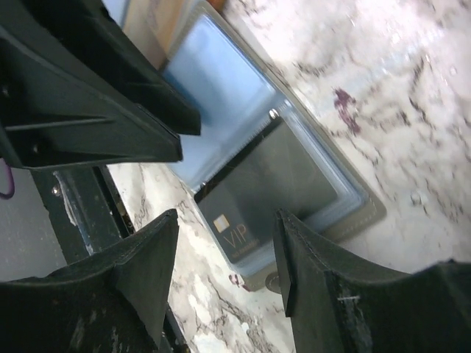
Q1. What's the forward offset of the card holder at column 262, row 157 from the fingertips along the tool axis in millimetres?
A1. Around 33 millimetres

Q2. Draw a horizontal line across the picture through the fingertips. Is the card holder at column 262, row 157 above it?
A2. Yes

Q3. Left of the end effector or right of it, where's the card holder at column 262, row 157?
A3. Right

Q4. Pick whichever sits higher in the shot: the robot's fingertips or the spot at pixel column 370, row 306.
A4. The robot's fingertips

